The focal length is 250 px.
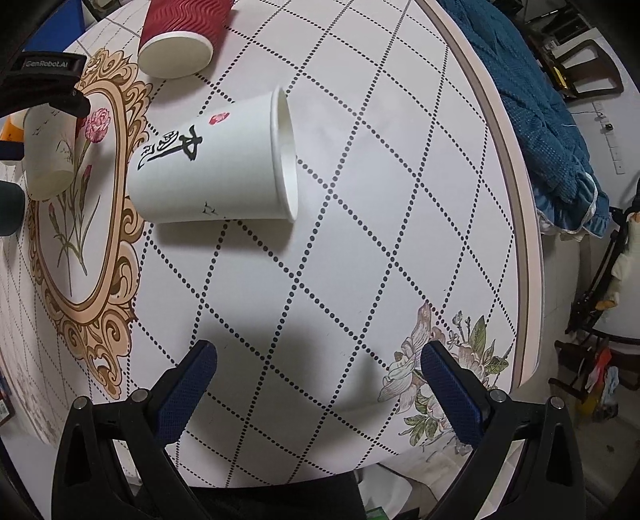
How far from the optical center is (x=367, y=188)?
0.529ft

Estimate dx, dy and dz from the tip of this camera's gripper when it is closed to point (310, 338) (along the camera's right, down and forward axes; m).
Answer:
(-0.006, 0.009, 0.039)

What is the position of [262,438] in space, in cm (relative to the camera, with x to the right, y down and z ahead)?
(-4.7, 14.2, 17.3)

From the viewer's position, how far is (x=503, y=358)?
0.191 metres

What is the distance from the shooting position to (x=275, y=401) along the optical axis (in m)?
0.171

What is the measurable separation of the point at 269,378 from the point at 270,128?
0.525 feet

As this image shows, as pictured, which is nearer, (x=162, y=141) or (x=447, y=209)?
(x=162, y=141)

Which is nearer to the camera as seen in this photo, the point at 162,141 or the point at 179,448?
the point at 162,141

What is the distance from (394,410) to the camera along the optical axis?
182 mm

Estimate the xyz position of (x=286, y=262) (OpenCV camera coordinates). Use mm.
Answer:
(-20, -7, 161)

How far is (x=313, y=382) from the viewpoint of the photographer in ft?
0.563

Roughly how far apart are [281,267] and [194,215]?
67mm

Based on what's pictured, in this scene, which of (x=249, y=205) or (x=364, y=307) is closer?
(x=249, y=205)

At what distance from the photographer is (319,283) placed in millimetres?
165

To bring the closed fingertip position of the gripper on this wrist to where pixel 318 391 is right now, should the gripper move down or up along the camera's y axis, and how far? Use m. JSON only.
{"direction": "down", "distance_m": 0.054}

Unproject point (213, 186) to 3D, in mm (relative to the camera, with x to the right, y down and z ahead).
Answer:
(-46, -38, 97)

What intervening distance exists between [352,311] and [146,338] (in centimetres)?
16.2

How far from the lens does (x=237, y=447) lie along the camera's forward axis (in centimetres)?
17.3

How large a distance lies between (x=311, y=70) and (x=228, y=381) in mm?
250

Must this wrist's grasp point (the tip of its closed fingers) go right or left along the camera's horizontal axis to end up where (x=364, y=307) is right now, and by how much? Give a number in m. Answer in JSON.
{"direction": "right", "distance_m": 0.032}

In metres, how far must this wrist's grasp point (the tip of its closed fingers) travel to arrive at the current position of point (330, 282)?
0.047

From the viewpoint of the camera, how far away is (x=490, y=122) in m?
0.165

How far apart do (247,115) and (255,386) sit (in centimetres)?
17.3

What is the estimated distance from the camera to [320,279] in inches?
6.47

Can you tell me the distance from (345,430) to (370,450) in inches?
1.64
